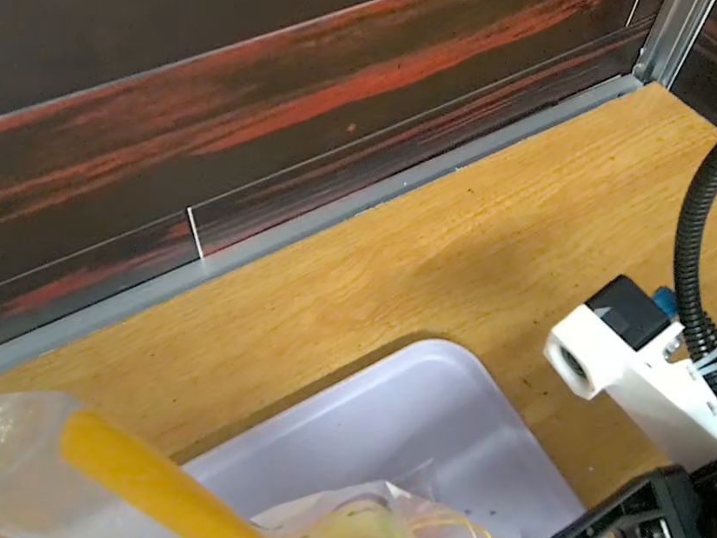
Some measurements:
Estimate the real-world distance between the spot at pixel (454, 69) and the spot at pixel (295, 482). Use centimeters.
The distance is about 32 cm.
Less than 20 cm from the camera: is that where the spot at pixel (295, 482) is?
No.
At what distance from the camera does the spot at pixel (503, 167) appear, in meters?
That's 0.51 m.
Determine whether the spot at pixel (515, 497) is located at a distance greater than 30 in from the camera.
No.
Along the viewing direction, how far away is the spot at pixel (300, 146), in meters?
Roughly 0.44 m from the viewpoint.
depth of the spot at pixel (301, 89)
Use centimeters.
Its depth is about 40 cm.
